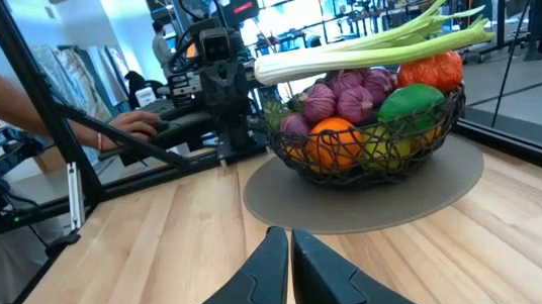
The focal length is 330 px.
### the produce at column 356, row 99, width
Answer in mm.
48

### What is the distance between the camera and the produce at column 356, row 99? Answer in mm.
428

